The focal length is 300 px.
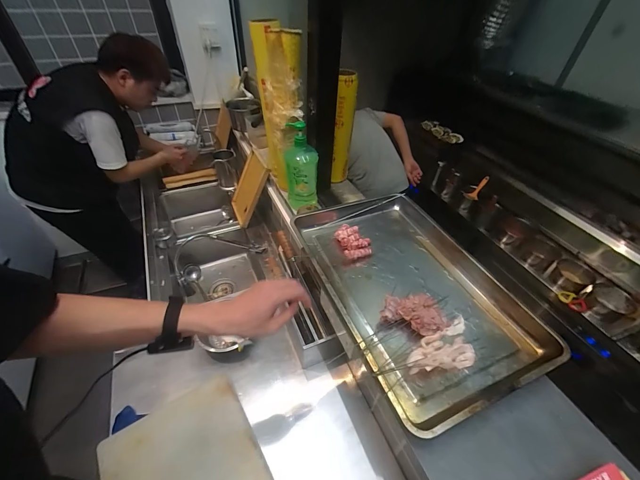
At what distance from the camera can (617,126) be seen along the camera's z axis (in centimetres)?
129.0

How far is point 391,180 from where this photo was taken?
155.6cm

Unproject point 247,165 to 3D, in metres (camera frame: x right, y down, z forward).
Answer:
(-0.299, -0.308, 1.216)

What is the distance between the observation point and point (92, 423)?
66.1 centimetres

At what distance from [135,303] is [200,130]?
1.25m

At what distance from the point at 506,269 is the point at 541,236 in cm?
21.4

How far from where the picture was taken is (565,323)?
134.7 cm

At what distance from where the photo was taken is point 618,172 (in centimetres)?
130.4

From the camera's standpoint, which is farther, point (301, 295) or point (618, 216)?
point (618, 216)

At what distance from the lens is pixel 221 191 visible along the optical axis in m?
1.39

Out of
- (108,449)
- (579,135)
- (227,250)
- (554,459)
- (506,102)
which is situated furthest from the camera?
(506,102)

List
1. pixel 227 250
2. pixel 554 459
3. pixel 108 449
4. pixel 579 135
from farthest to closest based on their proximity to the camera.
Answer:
pixel 579 135 > pixel 227 250 > pixel 108 449 > pixel 554 459

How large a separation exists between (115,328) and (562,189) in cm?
181.7

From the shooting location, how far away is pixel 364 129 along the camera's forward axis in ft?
4.94

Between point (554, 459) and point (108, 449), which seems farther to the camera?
point (108, 449)

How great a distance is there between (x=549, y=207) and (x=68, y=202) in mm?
2070

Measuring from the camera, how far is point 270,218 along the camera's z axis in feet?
3.92

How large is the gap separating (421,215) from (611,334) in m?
1.07

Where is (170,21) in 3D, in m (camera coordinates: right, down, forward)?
(-0.590, -0.864, 1.164)

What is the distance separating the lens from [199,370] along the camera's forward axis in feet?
2.57

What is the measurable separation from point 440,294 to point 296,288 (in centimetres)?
38.8

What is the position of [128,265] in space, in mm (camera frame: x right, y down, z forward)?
(-898, 118, 1384)

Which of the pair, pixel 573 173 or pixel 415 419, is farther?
pixel 573 173
